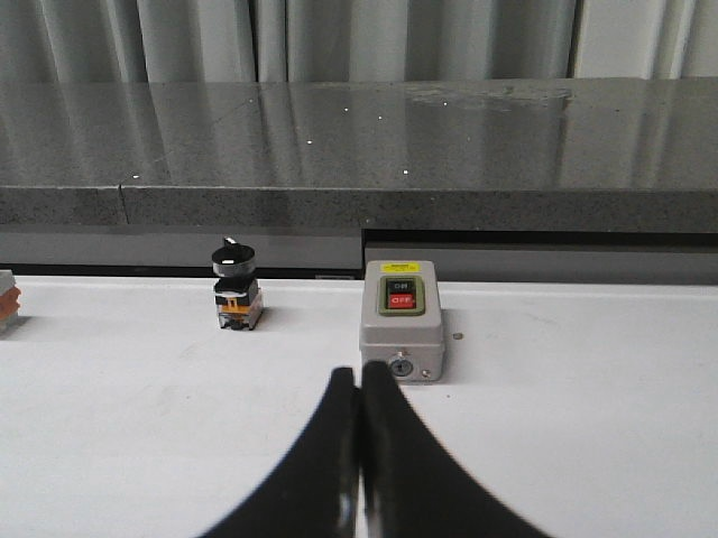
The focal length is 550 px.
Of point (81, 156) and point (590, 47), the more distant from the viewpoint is point (590, 47).
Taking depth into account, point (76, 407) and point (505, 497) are 28.7 cm apart.
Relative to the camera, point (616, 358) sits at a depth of 41.7 cm.
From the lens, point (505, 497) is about 30.9 cm away.
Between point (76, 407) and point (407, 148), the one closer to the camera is point (76, 407).
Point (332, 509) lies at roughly 6.5 cm from the camera.
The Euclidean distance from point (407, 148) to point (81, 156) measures 35.9 cm.
